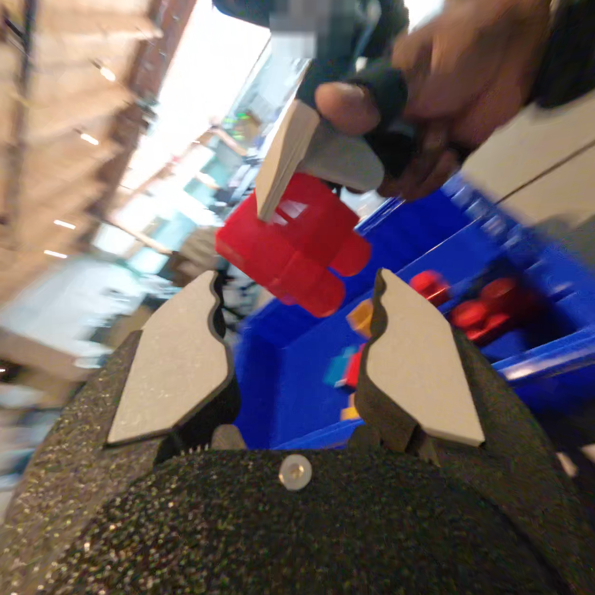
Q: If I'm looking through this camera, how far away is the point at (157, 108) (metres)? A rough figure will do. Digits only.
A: 4.82
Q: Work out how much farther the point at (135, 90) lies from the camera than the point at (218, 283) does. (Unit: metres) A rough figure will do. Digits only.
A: 4.72
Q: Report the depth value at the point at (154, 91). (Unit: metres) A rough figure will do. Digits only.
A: 4.81
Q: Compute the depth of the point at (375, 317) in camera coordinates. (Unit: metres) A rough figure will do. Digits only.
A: 0.10
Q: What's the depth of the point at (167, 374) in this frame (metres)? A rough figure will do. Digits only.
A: 0.07
